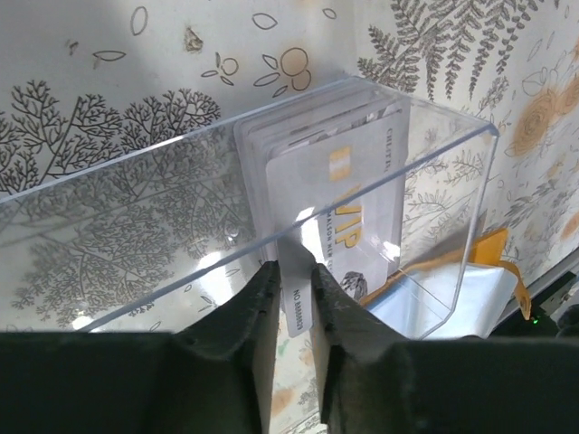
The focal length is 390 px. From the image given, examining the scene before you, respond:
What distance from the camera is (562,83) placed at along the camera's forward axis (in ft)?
0.80

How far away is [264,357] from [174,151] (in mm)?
77

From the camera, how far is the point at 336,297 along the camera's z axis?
4.09 inches

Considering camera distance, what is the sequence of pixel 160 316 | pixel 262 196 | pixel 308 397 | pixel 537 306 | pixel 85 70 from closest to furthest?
pixel 85 70, pixel 262 196, pixel 160 316, pixel 308 397, pixel 537 306

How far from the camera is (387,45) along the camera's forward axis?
6.11 inches

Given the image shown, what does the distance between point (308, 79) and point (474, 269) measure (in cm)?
18.2

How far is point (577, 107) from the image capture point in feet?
0.90

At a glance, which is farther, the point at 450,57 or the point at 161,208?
the point at 450,57

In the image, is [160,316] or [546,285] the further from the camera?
[546,285]

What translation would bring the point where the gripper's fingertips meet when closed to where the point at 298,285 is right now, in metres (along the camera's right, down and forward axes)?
(0.002, 0.006, 0.002)

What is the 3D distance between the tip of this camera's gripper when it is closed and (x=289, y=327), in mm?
31

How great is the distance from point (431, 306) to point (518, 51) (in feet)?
0.55

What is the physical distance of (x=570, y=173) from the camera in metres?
0.33

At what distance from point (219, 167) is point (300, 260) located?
0.04 m

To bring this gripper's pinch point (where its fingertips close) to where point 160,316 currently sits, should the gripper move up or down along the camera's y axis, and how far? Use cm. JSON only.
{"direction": "down", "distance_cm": 2.2}

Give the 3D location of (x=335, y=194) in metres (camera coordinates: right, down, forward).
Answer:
(0.016, -0.008, 0.135)

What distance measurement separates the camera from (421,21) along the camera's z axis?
15.8 cm

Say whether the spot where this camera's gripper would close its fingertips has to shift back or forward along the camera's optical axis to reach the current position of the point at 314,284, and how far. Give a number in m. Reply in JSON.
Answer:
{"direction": "back", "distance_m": 0.029}

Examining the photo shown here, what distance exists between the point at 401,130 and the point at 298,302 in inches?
3.03

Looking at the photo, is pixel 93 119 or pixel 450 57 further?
pixel 450 57

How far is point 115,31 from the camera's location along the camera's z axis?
105 millimetres

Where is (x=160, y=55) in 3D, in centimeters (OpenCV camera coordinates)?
(-3.7, -4.7, 11.4)

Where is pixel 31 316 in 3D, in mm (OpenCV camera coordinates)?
(-87, 34, 132)

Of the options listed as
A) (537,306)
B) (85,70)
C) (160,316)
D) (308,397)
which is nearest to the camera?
(85,70)

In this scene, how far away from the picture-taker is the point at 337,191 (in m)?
0.14

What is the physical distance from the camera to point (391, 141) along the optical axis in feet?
0.45

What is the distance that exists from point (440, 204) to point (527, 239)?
0.572 ft
